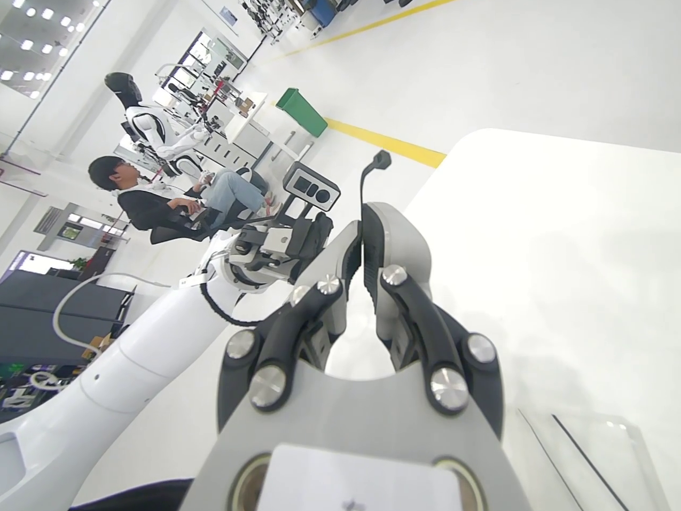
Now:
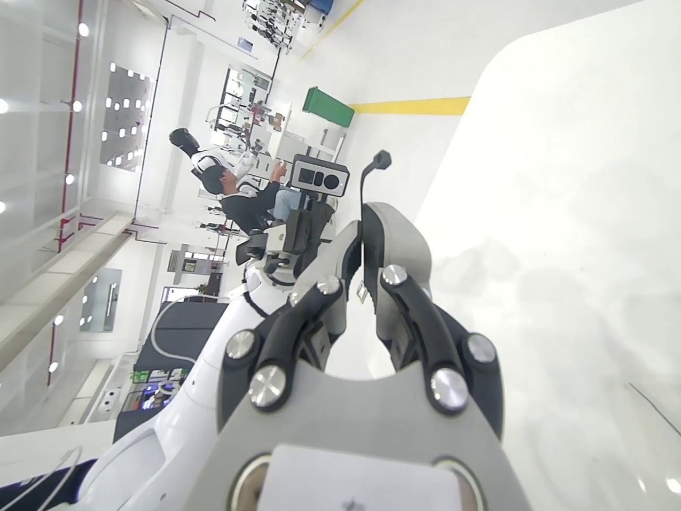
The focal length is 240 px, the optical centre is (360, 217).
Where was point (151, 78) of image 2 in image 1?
[97, 2]
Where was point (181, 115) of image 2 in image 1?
[123, 56]
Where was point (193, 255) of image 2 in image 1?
[80, 220]
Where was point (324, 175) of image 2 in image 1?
[318, 188]
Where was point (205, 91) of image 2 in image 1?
[164, 43]
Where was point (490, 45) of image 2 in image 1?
[456, 115]
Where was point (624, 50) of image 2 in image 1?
[555, 167]
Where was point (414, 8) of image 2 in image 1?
[403, 60]
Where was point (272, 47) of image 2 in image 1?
[257, 32]
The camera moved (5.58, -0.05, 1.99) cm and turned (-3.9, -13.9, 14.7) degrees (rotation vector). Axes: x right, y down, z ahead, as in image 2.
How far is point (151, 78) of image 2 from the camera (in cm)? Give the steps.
Same point in image 1: (97, 2)
Lens distortion: small
With the camera's turn undone = (97, 2) rotated by (3.9, 13.9, -14.7) degrees = (155, 79)
Disparity in x = 155 - 151 = 4 px, too small to triangulate
Depth by eye ~ 578.1 cm
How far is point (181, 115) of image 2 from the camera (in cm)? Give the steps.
Same point in image 1: (123, 56)
Lens distortion: small
With the camera's turn undone = (123, 56) rotated by (3.9, 13.9, -14.7) degrees = (184, 115)
Disparity in x = 184 - 181 = 3 px, too small to triangulate
Depth by eye ~ 600.6 cm
